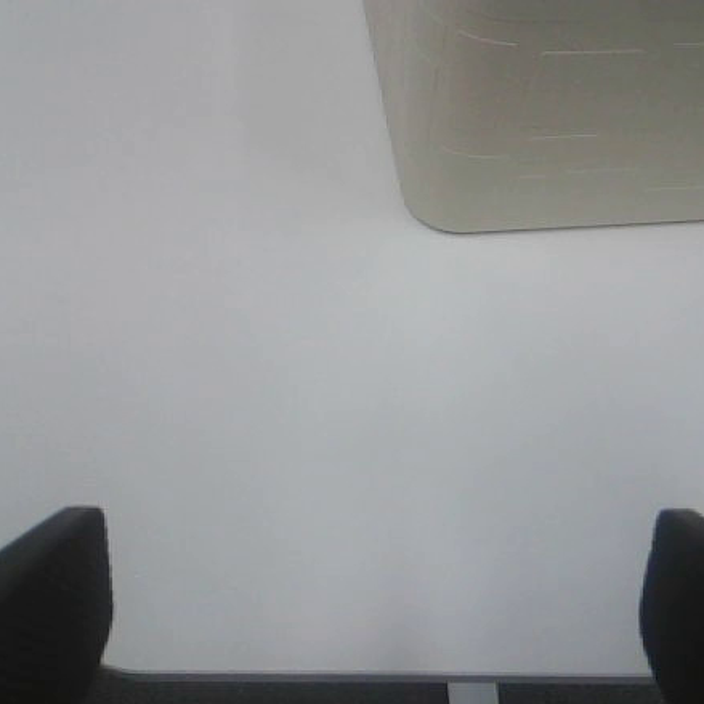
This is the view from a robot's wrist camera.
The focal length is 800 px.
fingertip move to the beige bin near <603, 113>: Right by 10.9 centimetres, up by 4.5 centimetres and forward by 28.1 centimetres.
